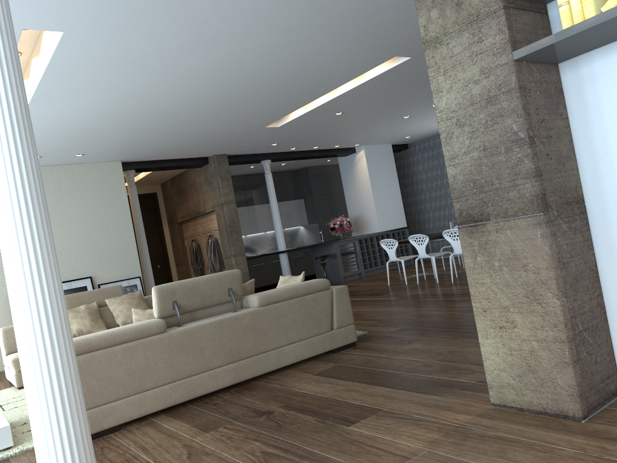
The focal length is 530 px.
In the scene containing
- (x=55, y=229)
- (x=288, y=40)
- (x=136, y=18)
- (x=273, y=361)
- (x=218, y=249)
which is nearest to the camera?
(x=136, y=18)

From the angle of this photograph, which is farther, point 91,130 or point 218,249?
point 218,249

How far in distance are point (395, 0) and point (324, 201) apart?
9.91 metres

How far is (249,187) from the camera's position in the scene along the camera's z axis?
539 inches

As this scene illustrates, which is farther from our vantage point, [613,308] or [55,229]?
[55,229]

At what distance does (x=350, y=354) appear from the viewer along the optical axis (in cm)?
477

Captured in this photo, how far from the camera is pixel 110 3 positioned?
12.5ft

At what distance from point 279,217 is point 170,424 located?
7.88 metres

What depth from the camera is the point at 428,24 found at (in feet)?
9.50

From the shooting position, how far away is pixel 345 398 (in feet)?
11.7

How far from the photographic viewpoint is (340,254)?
464 inches

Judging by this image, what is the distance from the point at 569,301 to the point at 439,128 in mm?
1108

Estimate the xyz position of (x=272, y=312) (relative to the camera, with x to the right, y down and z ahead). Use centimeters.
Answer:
(-31, 69, 458)

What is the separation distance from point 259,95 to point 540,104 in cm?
467

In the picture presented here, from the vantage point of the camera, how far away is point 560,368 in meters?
2.57

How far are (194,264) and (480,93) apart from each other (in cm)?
976

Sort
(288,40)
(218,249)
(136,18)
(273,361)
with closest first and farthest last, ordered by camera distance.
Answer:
(136,18) → (273,361) → (288,40) → (218,249)

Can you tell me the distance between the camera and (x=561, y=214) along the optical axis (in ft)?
8.60

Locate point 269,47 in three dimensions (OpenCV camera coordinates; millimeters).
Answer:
(-386, -1798, 5220)

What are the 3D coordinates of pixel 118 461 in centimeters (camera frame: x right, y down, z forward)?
(-113, 136, 316)

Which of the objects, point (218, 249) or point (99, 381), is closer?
point (99, 381)

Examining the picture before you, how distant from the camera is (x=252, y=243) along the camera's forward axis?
14.0 meters

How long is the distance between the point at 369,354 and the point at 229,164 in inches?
283
